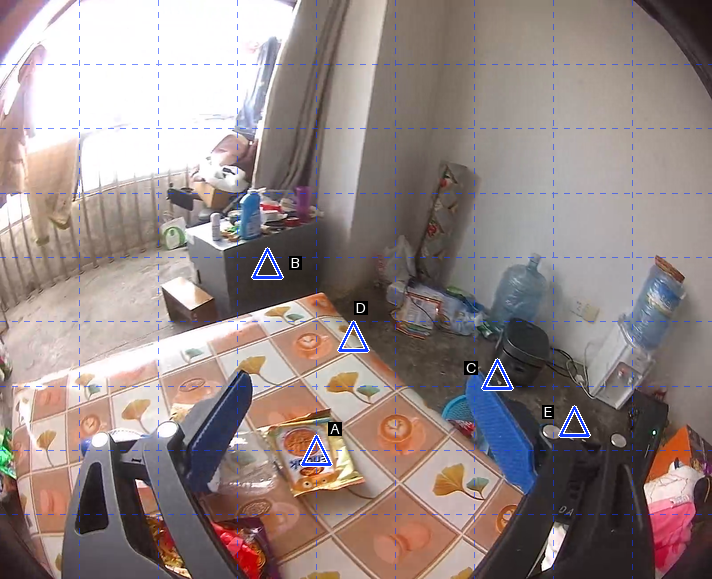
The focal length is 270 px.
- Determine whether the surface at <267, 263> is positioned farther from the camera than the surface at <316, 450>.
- Yes.
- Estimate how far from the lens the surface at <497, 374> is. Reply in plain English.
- That's 108.9 cm.
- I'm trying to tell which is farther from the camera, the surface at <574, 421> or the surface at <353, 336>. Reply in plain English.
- the surface at <574, 421>
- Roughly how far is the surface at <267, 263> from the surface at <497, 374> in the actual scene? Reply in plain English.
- Approximately 111.4 cm.
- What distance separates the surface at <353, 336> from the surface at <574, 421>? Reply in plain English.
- Looks like 118.6 cm.
